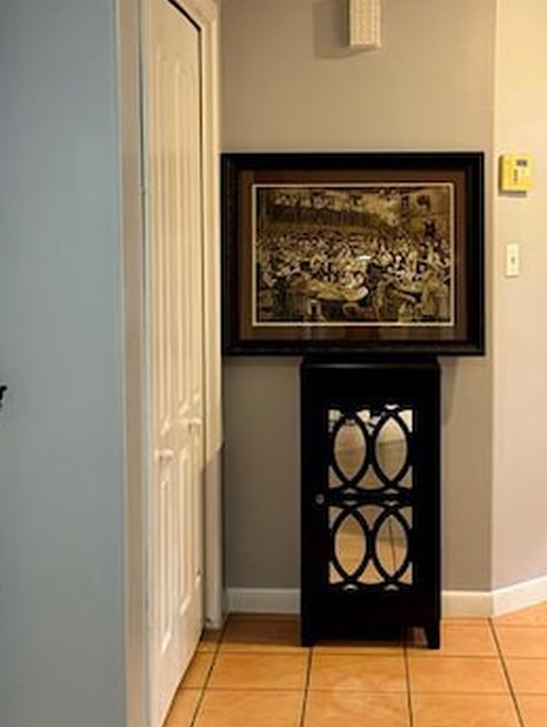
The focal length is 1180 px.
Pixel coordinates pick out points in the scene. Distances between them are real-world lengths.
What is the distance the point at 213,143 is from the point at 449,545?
1.58 meters

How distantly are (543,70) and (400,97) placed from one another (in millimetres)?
517

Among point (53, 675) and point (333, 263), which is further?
point (333, 263)

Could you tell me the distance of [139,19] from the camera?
260 cm

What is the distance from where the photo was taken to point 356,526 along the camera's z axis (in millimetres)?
3836

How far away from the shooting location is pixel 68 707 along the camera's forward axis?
8.31 feet

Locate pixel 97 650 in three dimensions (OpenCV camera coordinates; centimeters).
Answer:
(-36, 59, 251)

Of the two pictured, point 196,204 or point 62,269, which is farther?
point 196,204

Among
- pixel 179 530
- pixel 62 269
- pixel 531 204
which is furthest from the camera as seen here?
pixel 531 204

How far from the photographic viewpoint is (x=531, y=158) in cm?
397

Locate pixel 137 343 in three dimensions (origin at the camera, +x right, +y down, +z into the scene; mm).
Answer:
(-302, -47, 2645)

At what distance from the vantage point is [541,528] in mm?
4200

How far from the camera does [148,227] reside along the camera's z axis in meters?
2.80

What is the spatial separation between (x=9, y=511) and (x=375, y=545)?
1630 mm

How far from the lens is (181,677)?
3.52m

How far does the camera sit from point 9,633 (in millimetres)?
2512

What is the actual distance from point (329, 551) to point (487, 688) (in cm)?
66

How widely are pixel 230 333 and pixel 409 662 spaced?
1.21 m

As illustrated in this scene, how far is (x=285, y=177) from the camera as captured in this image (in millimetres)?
3944

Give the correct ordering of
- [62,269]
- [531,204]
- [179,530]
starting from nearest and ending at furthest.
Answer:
[62,269] → [179,530] → [531,204]

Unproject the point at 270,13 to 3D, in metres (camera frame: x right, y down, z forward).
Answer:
(-0.01, -1.18, 3.91)

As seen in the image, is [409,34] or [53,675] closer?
[53,675]

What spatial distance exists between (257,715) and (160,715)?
296 millimetres
